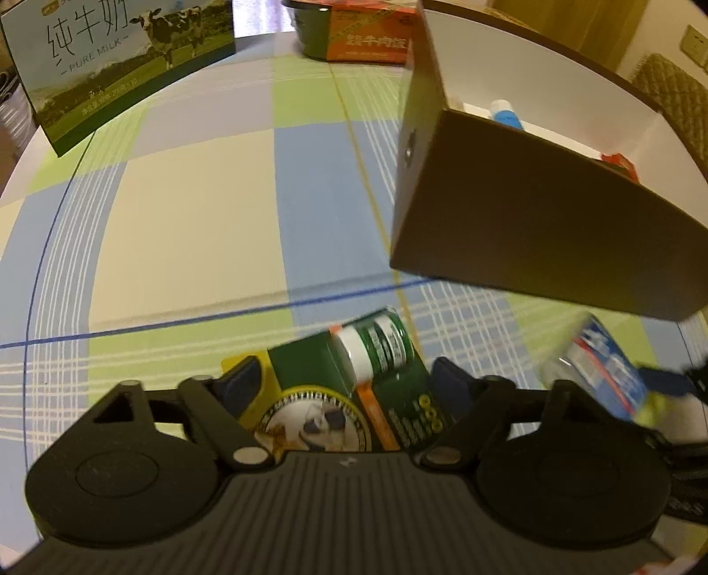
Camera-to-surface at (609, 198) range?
Its depth is about 4.6 inches.
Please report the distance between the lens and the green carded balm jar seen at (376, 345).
The camera is 6.2 inches from the green carded balm jar seen at (376, 345).
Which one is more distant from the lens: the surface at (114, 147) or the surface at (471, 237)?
The surface at (114, 147) is more distant.
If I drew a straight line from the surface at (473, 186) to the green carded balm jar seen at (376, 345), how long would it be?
Roughly 3.4 inches.
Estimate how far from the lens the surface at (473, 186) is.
Approximately 5.3 inches.
